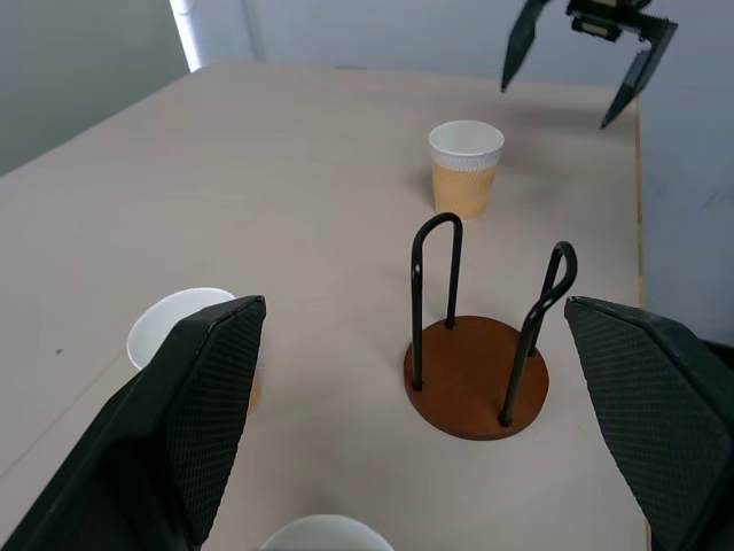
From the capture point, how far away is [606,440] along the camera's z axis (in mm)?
87

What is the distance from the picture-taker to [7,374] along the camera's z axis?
1.227 feet

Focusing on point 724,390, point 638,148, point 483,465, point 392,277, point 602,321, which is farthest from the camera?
point 638,148

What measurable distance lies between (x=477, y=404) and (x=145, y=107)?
0.775 meters

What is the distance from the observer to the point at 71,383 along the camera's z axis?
36.1 centimetres

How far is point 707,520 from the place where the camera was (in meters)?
0.062

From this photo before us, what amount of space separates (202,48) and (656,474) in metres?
1.227

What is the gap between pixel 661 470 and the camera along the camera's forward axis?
0.071m

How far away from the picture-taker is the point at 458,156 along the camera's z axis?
40.3 centimetres

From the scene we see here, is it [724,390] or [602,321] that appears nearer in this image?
[724,390]

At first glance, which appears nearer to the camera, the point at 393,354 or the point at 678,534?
the point at 678,534

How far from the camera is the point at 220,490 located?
0.076 metres

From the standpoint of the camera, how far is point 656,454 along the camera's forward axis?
72 millimetres

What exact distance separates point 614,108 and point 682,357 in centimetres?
36.9

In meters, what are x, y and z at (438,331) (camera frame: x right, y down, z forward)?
(0.056, 0.043, 0.356)

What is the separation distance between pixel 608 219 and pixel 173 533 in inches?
18.63

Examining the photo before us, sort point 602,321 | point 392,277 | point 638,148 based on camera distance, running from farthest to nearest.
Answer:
point 638,148 → point 392,277 → point 602,321

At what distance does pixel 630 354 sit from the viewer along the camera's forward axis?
0.258 ft

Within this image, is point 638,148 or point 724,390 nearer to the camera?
point 724,390

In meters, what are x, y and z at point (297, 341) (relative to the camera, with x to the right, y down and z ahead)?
(-0.057, 0.053, 0.371)

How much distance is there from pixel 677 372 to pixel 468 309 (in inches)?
12.29

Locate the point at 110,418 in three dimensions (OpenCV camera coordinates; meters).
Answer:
(-0.035, 0.019, 0.060)

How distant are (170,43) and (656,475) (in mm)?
1148
